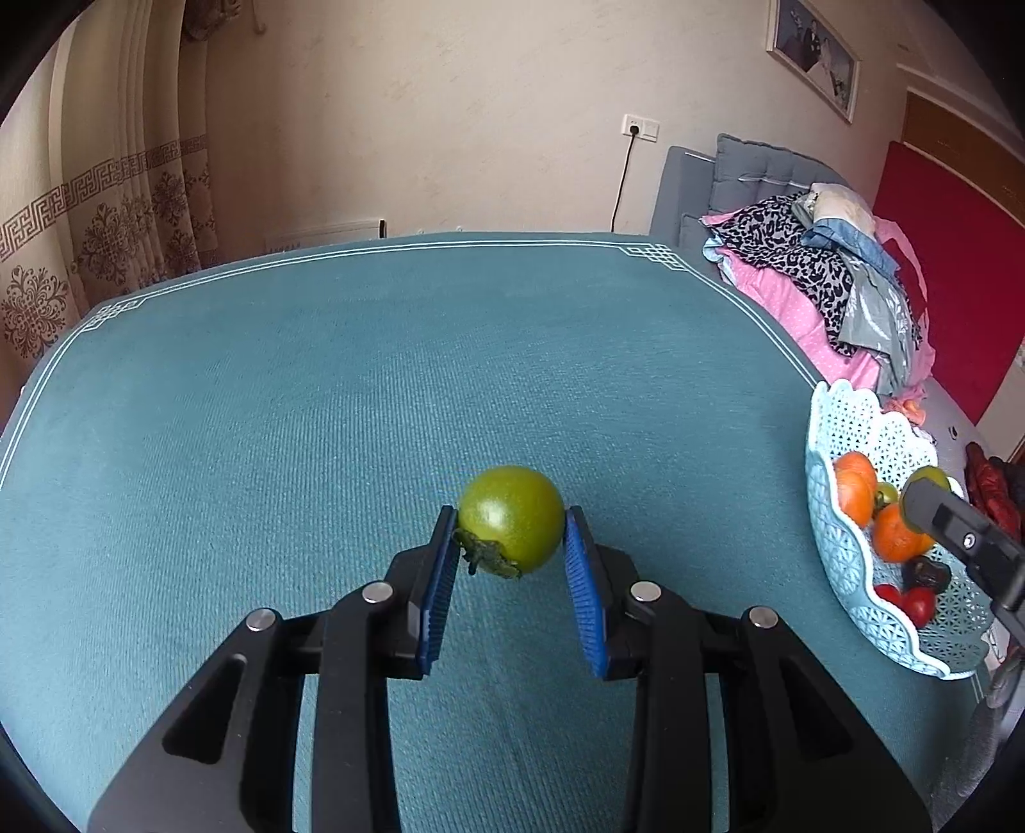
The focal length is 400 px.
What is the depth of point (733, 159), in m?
1.147
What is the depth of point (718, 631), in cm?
6.8
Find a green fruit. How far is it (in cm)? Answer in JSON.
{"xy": [510, 521], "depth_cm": 10.6}
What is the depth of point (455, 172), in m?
1.143
